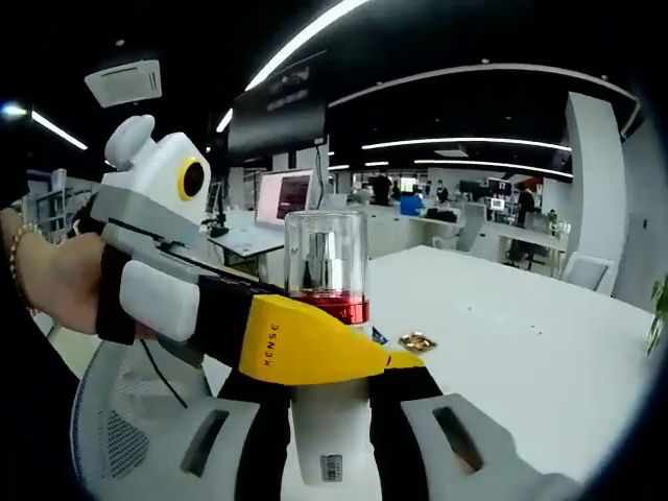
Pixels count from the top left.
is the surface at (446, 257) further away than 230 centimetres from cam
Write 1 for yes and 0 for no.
0
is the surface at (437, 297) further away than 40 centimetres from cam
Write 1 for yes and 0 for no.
1
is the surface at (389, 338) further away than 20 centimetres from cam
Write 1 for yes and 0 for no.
1
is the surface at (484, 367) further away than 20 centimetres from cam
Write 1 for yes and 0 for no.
1
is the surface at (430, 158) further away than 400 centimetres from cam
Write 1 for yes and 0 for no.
1
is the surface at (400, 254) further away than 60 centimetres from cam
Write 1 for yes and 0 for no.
1
